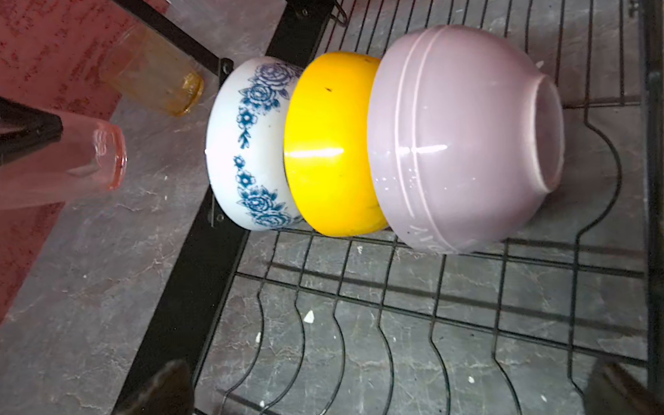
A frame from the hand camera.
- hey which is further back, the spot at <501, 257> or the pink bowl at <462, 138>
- The spot at <501, 257>
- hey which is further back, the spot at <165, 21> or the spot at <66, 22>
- The spot at <66, 22>
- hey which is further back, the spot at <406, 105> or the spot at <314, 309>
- The spot at <314, 309>
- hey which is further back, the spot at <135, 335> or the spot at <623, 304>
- The spot at <135, 335>
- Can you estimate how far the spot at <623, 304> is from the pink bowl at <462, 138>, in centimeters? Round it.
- Approx. 13 cm
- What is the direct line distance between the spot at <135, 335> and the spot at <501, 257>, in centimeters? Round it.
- Approx. 36 cm
